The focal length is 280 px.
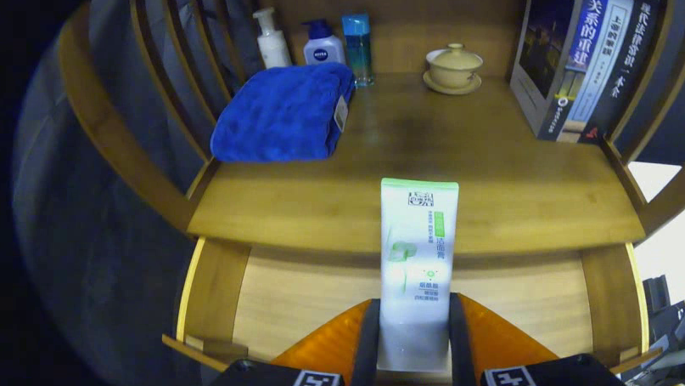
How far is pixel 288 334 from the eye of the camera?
1.119ft

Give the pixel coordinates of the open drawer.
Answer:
[288,300]

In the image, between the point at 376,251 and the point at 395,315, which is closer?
the point at 395,315

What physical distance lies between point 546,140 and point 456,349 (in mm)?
360

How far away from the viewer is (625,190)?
0.712 ft

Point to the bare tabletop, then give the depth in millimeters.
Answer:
(508, 156), 300 millimeters

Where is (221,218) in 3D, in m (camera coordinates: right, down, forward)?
(-0.154, 0.035, 0.328)

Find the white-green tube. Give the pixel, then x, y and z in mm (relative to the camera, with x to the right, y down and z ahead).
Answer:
[419, 258], at (36, 36, 125)

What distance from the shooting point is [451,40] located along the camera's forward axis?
39.2 cm

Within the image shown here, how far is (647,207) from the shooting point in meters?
0.171

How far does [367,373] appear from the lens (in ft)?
0.242

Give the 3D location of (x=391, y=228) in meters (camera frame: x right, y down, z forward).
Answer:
(0.023, 0.020, 0.132)

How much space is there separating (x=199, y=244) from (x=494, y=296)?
0.403 metres

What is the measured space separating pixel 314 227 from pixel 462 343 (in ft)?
0.732

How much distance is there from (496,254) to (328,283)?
0.776ft

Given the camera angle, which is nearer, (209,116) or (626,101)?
(626,101)

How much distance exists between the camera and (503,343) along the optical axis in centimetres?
7.6

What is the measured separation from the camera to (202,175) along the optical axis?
36.2 cm

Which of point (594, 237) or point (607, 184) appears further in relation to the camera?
point (607, 184)

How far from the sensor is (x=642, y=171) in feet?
1.196
